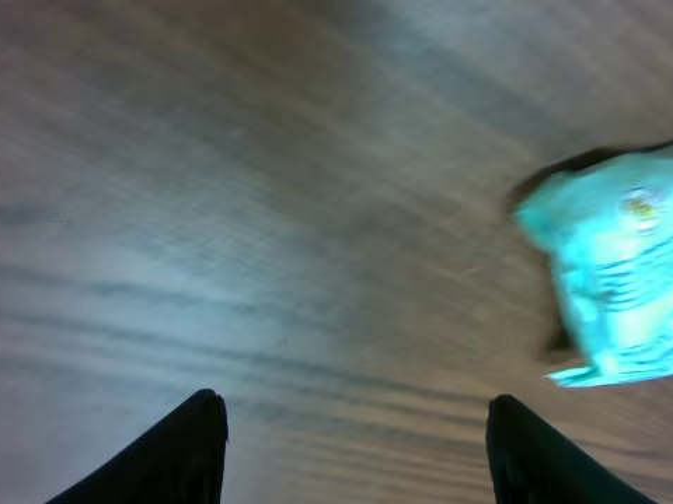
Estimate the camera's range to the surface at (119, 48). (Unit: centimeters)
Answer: That's 11.5 cm.
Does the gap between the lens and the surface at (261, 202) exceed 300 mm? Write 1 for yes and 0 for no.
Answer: 0
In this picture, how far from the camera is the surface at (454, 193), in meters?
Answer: I'd say 0.137 m.
